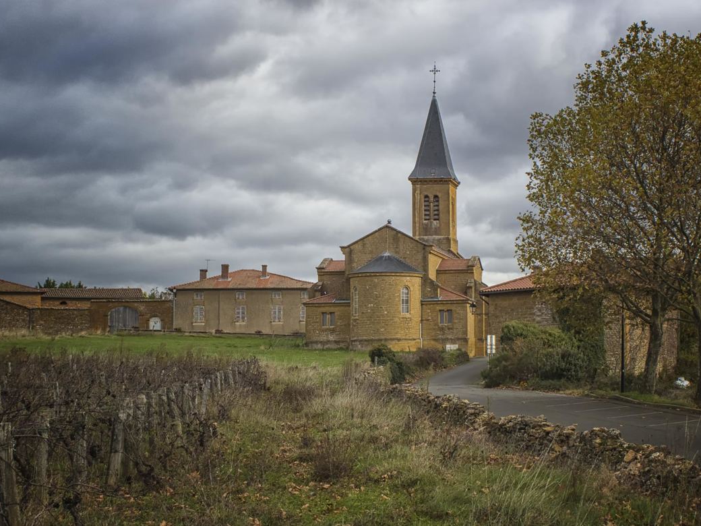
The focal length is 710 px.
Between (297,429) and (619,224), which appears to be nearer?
(297,429)

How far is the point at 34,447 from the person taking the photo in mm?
8055

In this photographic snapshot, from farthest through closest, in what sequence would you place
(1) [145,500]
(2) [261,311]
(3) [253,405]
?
(2) [261,311], (3) [253,405], (1) [145,500]

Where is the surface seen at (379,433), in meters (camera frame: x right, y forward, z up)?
(0.50, 12.39, -2.96)

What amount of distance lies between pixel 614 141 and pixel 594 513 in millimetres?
14057

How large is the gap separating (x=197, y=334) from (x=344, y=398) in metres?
40.1

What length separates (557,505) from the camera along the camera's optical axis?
8.15 meters

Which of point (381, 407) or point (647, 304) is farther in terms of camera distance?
point (647, 304)

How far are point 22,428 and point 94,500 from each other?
4.26 feet

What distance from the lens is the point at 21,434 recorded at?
6.97 m

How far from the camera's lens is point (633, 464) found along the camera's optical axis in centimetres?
969

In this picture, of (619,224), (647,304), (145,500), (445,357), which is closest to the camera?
(145,500)

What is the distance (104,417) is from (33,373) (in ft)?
19.7

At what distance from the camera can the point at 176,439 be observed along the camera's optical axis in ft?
32.6

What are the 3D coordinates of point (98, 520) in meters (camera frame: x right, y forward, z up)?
(-2.59, 7.31, -2.64)

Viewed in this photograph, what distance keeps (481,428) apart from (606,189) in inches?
387

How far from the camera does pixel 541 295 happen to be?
2487 centimetres

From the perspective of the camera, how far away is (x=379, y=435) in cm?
1226

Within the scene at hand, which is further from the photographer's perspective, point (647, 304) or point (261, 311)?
point (261, 311)

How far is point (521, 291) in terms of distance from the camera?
37.6 metres

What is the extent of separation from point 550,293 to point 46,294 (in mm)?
55514

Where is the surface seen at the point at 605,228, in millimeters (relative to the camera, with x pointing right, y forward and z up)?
(7298, 20471, 993)

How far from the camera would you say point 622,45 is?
20270mm
